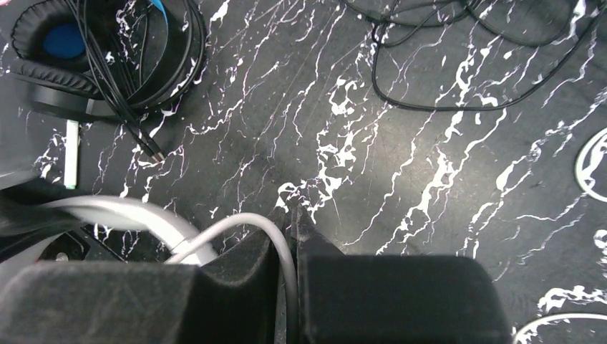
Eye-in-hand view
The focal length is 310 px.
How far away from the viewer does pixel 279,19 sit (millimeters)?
361 mm

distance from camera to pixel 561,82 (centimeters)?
29.6 cm

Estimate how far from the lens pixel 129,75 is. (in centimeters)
40.6 cm

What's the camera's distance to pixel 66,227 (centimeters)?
21.2 cm

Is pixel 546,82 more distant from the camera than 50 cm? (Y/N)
N

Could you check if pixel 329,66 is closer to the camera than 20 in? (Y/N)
Y

